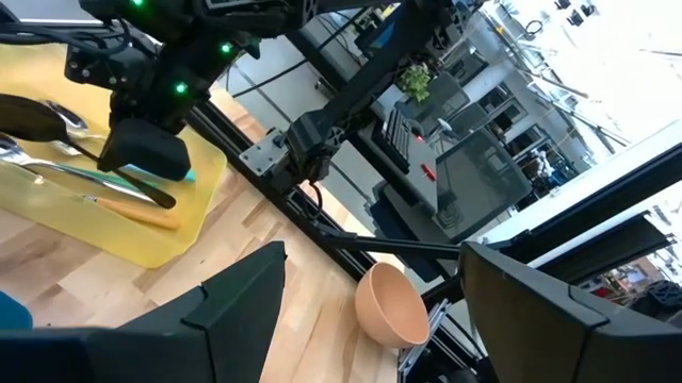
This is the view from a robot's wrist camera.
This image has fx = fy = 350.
Q: I want to know how far the spot at pixel (x=421, y=252) is from the camera.
(1) 49.0 inches
(2) 101.0 inches
(3) 23.8 inches
A: (3) 23.8 inches
Q: Answer this for the image: the spot at pixel (x=184, y=306) closer to the camera than the spot at pixel (x=401, y=138)?
(1) No
(2) Yes
A: (2) Yes
Q: Estimate depth: the spot at pixel (x=596, y=80).
(1) 151.0 inches
(2) 287.6 inches
A: (1) 151.0 inches
Q: Quick one: the spot at pixel (x=469, y=136) nearer the lens than the spot at pixel (x=380, y=254)?
(1) Yes
(2) No
A: (2) No
Q: the depth at the spot at pixel (x=587, y=305)?
(1) 1.2 inches
(2) 2.6 inches
(3) 5.3 inches
A: (2) 2.6 inches
Q: Can you measure the spot at pixel (x=401, y=138) to the spot at pixel (x=421, y=252)?
(1) 62.2 inches
(2) 16.9 inches
(3) 40.3 inches
(4) 26.1 inches
A: (4) 26.1 inches
